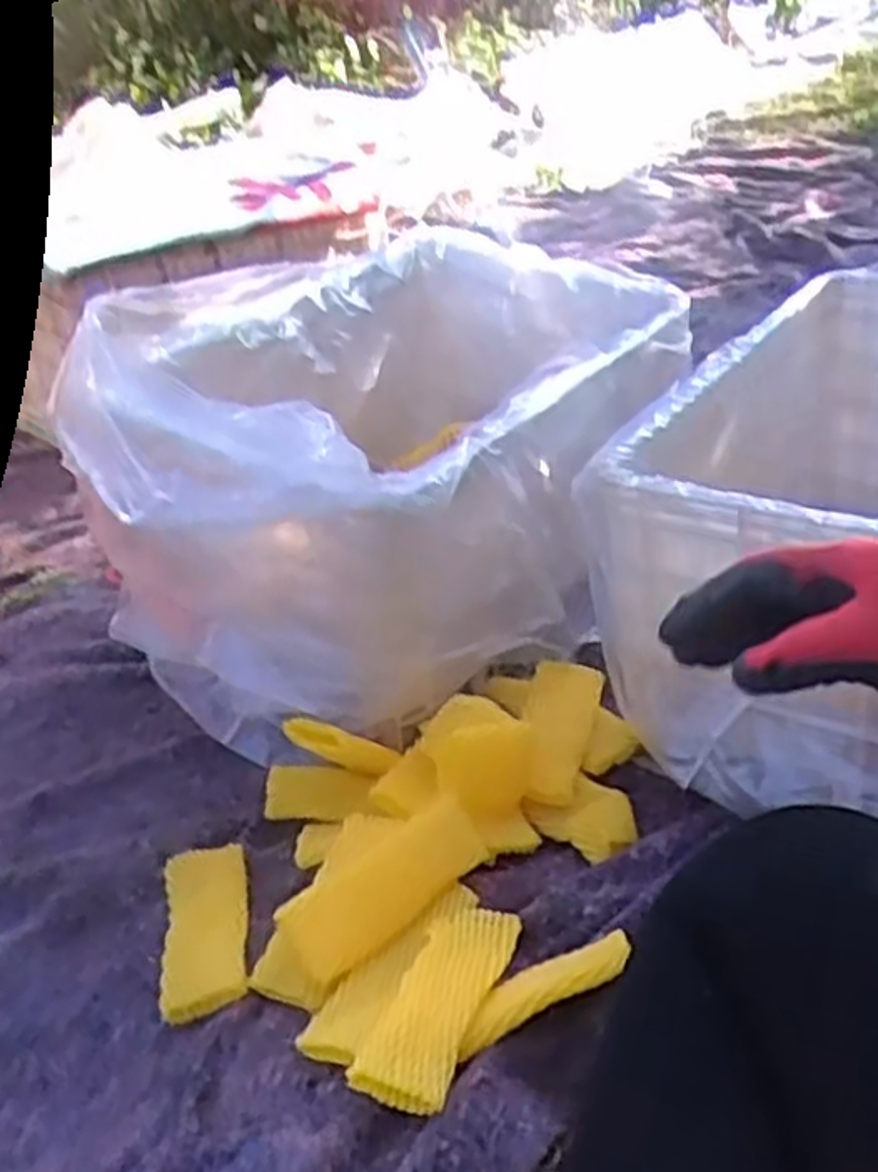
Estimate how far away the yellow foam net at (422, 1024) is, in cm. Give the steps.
Edge pixels: (479, 908), (386, 1106)
Physical size ≈ 13.9 cm
Apparent size = √((479 - 386)² + (1106 - 908)²) = 219 px
Focal length ≈ 1120 px
Distance = focal length × physical size / apparent size = 1120 × 13.9 / 219 = 71.1 cm
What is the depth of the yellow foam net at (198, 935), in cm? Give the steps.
Edge pixels: (205, 849), (202, 1019)
Physical size ≈ 12.4 cm
Apparent size = √((205 - 202)² + (1019 - 849)²) = 170 px
Distance = focal length × physical size / apparent size = 1120 × 12.4 / 170 = 81.7 cm
